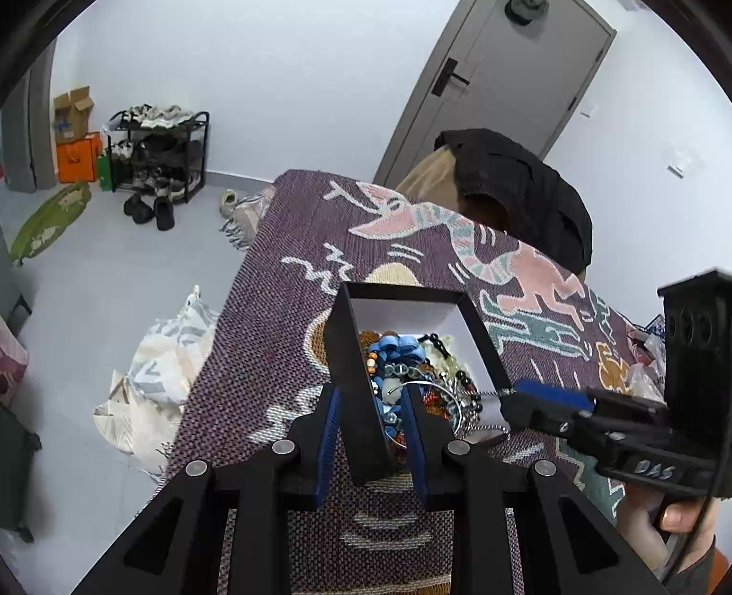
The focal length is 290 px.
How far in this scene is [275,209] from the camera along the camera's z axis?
0.29 m

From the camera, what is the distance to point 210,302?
41.68 inches

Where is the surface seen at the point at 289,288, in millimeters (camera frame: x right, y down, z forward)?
(-63, -8, 235)

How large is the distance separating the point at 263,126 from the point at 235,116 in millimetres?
176

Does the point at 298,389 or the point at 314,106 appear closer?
the point at 298,389

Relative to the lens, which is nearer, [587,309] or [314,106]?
[587,309]

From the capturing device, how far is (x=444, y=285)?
12.73 inches

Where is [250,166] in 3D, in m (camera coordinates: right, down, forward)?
(-0.678, -0.786, 1.507)

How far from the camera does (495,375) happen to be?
18.6 cm

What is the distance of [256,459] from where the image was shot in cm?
6.7

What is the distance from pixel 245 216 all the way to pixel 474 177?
43.5 cm

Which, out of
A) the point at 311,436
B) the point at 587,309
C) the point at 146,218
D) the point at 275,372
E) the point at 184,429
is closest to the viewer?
the point at 311,436

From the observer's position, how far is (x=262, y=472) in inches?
2.46

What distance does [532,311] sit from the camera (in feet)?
1.20

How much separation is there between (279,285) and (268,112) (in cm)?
150.2

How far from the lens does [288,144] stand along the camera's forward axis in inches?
56.11

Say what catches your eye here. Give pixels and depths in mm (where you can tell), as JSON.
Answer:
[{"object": "thin silver chain", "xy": [485, 393]}, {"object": "black box", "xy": [354, 361], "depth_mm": 158}, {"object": "green mat", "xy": [49, 219]}, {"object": "crumpled bag", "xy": [153, 371], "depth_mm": 287}, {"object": "patterned purple cloth", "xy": [414, 252], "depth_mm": 348}, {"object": "dark jacket", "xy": [522, 191], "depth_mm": 563}]

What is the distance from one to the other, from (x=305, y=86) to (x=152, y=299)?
1232 mm
